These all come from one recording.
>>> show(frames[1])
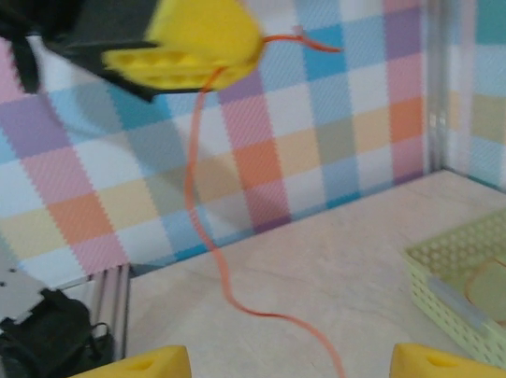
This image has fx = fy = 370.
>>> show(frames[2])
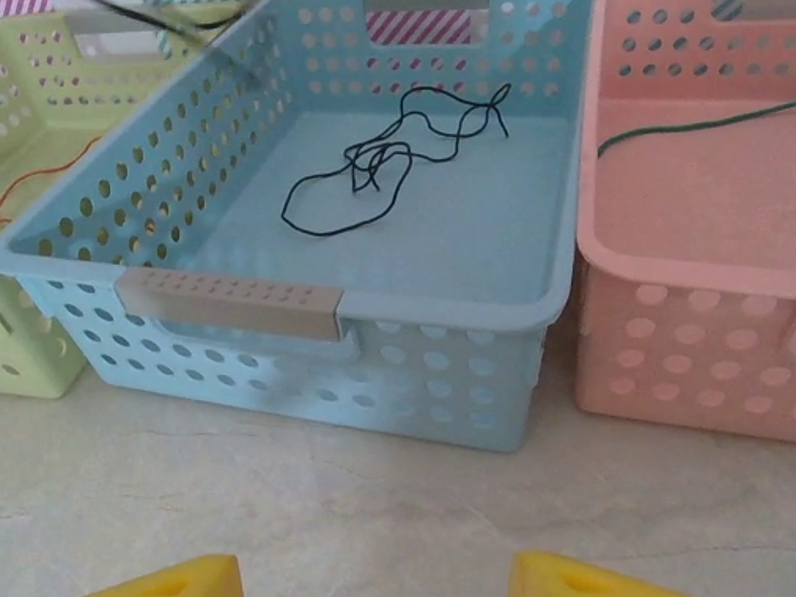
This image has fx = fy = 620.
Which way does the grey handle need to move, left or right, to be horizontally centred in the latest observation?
right

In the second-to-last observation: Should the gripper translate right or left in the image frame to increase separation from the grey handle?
left

